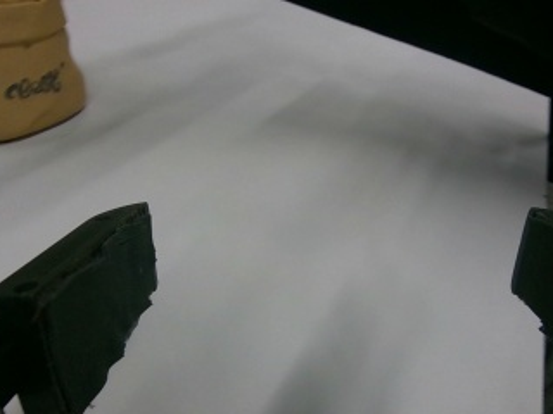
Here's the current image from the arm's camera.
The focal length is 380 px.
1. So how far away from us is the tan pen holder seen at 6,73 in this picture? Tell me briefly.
About 0.220 metres.
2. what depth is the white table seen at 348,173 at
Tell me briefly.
Roughly 0.268 metres from the viewpoint.
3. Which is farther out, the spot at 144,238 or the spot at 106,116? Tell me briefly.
Looks like the spot at 106,116.
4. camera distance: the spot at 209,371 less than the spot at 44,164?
Yes
